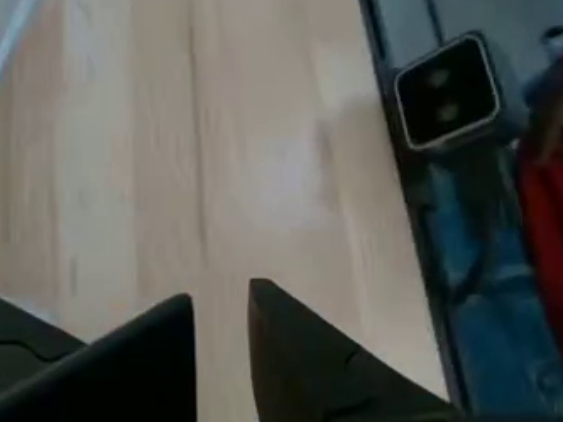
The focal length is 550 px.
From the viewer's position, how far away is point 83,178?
0.520 feet

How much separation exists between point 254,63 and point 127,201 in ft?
0.311

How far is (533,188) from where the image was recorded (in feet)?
2.208

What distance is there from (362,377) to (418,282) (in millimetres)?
185

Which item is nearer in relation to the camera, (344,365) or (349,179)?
(344,365)

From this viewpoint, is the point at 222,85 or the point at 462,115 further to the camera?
the point at 462,115

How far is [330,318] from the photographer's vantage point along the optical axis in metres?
0.208

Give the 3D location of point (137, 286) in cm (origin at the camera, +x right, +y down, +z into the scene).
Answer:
(-4.3, 2.2, 15.9)

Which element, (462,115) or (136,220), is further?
(462,115)

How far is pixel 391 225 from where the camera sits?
254 mm

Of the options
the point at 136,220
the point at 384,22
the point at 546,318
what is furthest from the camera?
the point at 546,318

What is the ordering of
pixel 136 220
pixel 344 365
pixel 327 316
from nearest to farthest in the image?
pixel 344 365 → pixel 136 220 → pixel 327 316

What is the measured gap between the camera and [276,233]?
20.4cm

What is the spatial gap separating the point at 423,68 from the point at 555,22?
12.554 ft

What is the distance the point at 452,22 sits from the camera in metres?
2.634

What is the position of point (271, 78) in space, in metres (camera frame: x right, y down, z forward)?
(-0.005, -0.057, 0.235)

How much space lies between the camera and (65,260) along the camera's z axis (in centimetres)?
14.6

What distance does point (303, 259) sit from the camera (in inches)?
8.24

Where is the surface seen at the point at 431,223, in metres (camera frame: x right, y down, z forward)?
(0.069, 0.006, 0.268)

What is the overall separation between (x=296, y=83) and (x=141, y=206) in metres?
0.106

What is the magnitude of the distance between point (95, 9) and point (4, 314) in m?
0.140

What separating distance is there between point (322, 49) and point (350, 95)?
2.6cm

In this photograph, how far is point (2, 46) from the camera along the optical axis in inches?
6.09
